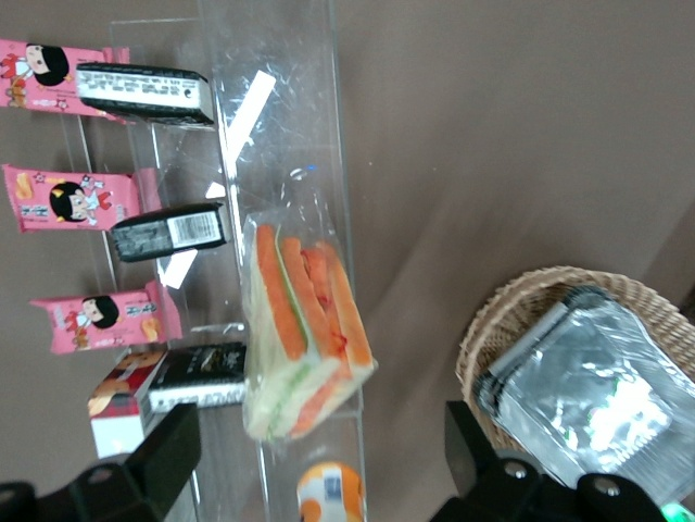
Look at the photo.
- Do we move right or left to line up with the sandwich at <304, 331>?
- Left.
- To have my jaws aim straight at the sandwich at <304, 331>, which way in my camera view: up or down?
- Up.
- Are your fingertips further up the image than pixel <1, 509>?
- Yes.
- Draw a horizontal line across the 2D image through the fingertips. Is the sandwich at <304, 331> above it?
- Yes.
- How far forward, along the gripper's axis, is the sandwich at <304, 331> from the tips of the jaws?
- 4.1 cm.
